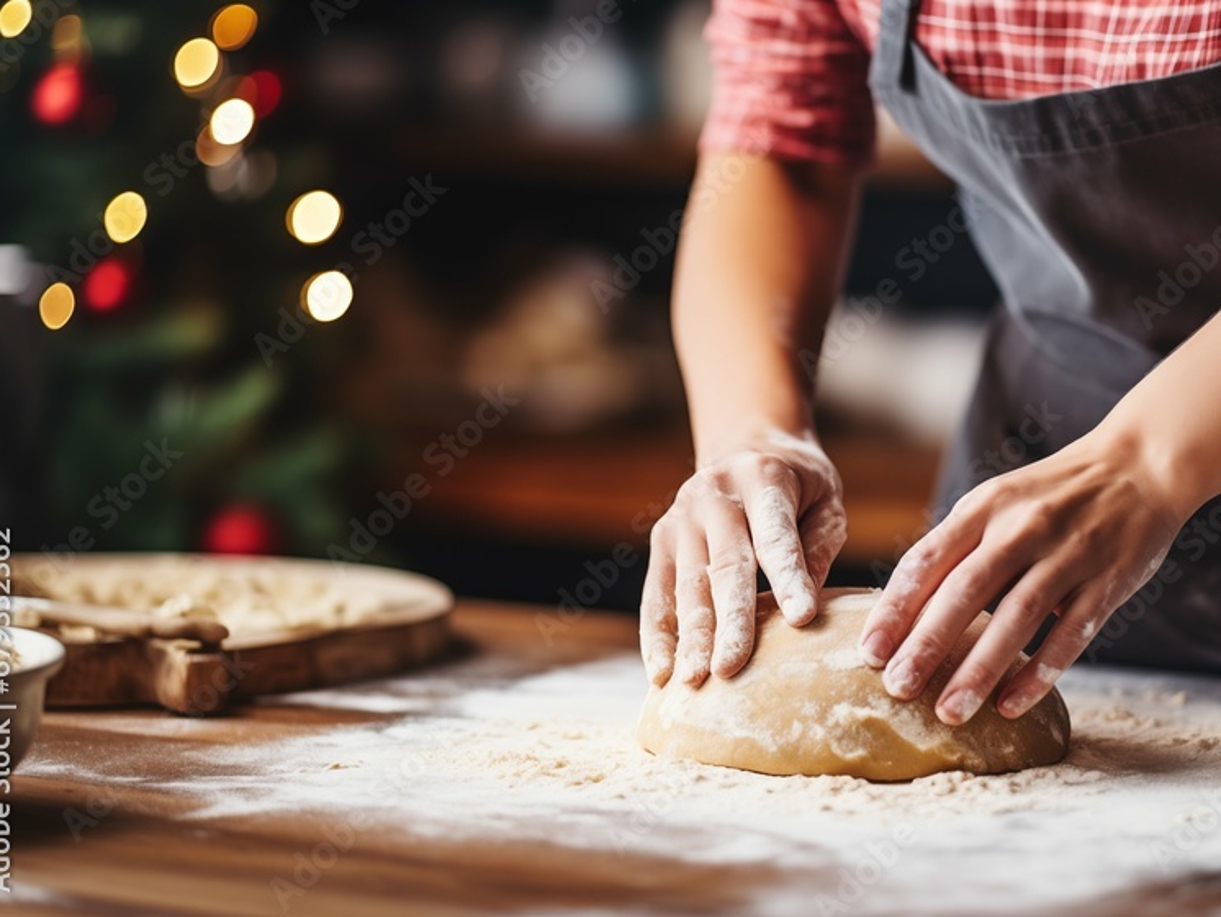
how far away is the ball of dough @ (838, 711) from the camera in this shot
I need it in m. Roughly 1.323 m.
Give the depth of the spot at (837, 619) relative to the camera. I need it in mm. Roughly 1383 mm.
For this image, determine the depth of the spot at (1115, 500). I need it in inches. Roughly 51.3 in.
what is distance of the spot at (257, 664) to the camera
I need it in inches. Roughly 59.0 in.
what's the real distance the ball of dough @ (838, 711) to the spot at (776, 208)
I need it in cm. Roughly 51.7 cm.
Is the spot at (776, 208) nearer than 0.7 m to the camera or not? No.
